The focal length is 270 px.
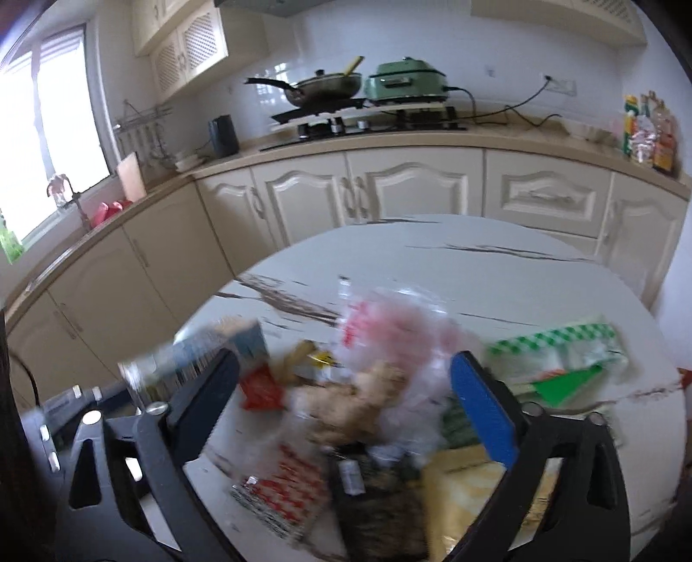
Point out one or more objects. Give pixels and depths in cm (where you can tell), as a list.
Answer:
- knobbly ginger root (359, 398): 14.0 cm
- pink-and-clear plastic bag (398, 329)
- red wrapper (260, 389): 18.2 cm
- yellow packet (467, 489): 10.2 cm
- red-and-white checked wrapper (281, 484): 13.5 cm
- green-checked package (562, 346): 15.5 cm

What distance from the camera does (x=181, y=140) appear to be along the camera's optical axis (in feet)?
4.726

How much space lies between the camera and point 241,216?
113.0 cm

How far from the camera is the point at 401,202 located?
0.798 m

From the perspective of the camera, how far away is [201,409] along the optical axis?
7.1 cm

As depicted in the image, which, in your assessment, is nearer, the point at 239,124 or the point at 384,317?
the point at 384,317

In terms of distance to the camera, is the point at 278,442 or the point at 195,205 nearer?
the point at 278,442

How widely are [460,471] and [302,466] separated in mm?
102

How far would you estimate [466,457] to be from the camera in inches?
4.62

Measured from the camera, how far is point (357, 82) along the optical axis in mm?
854

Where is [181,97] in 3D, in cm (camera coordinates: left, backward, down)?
(110.5, -127.4, -123.8)

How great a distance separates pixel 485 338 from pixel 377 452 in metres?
0.138

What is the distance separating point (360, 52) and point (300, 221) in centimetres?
92.1

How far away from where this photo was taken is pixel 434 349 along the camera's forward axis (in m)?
0.161

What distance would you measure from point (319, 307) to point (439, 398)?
16.4 cm

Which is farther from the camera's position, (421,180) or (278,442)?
(421,180)

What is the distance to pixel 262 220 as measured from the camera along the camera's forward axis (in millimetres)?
1092

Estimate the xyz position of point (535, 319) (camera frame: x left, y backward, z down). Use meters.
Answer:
(-0.186, -0.207, 0.041)
